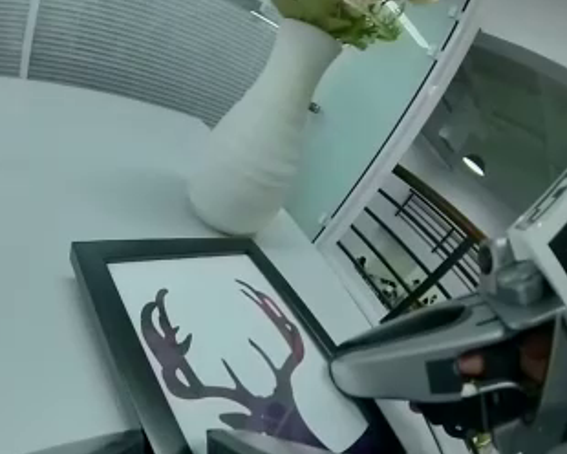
is the spot at (178, 178) nearer to camera compared to the spot at (344, 75)
Answer yes or no.
Yes
the depth at the spot at (342, 445)? In m, please.
0.142 metres
Guess how far the spot at (216, 264) is from the lens. In m, please.
0.191 metres
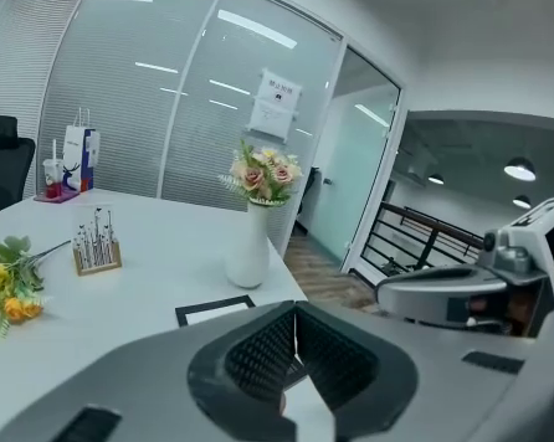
the depth at the spot at (150, 158)? In m, please.
1.158 metres
Guess how far the spot at (301, 190) is from the lens. In m, please.
1.680 metres
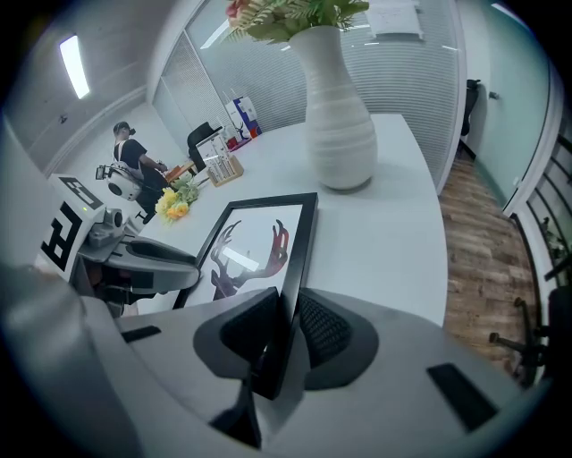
the depth at the spot at (294, 317)? In m, please.
0.105 metres
Guess how far the spot at (273, 299) is from the lens. In m, please.
0.101 metres
